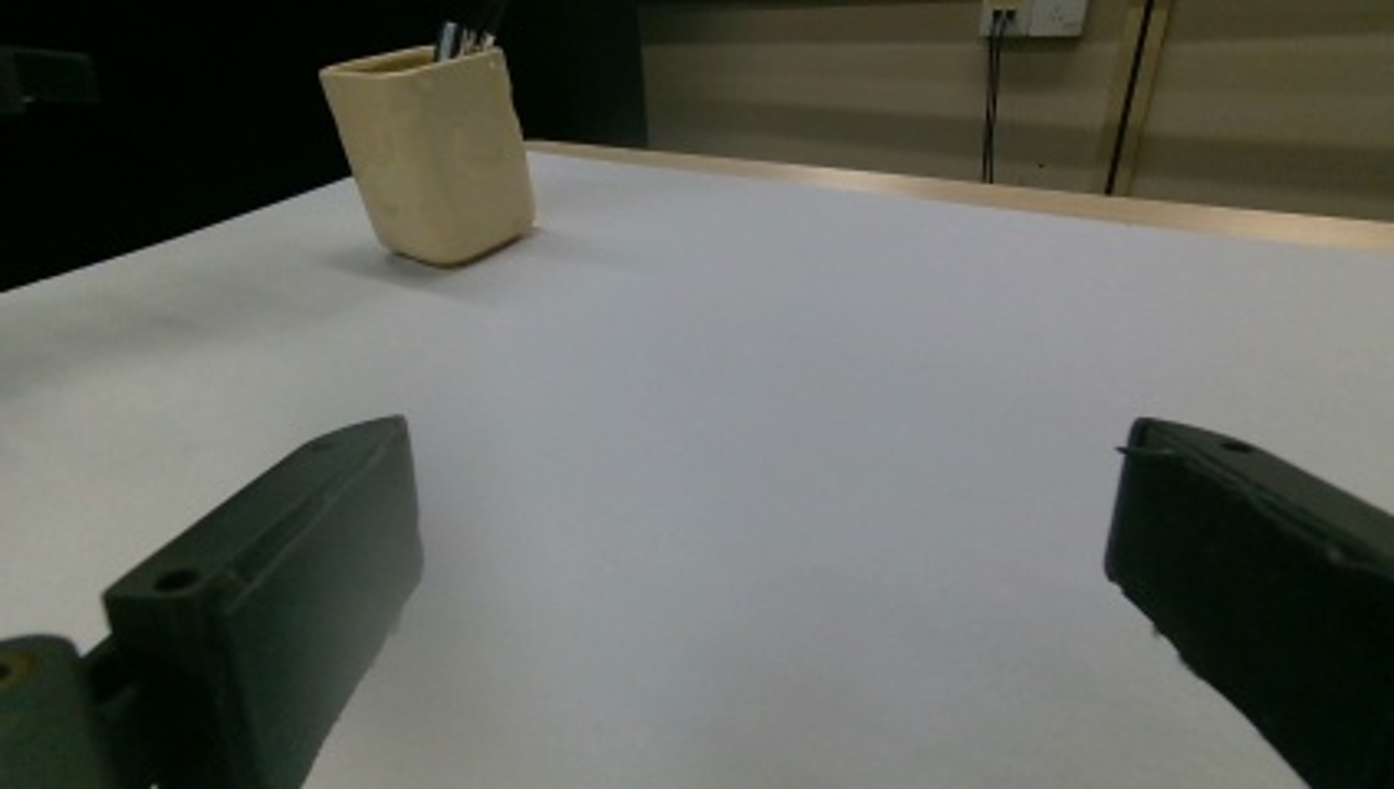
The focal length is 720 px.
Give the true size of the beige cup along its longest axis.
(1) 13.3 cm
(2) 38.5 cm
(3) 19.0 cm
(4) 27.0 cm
(1) 13.3 cm
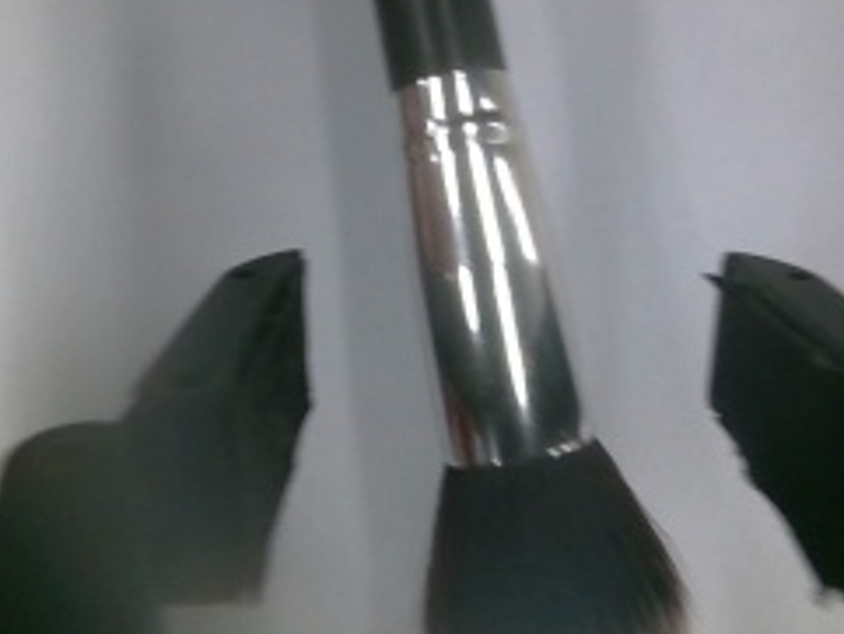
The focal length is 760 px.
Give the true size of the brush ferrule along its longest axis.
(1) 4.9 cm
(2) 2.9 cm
(1) 4.9 cm
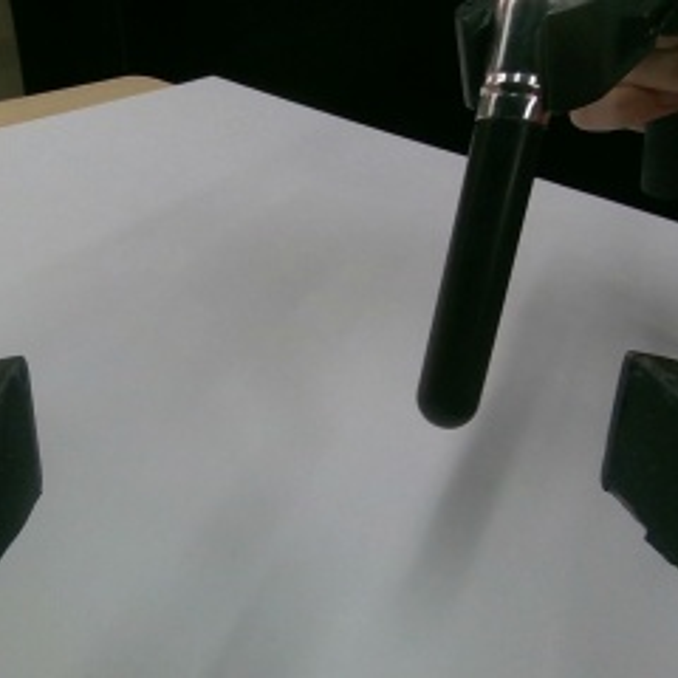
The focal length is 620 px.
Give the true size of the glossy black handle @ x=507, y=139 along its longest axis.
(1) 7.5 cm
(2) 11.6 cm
(1) 7.5 cm
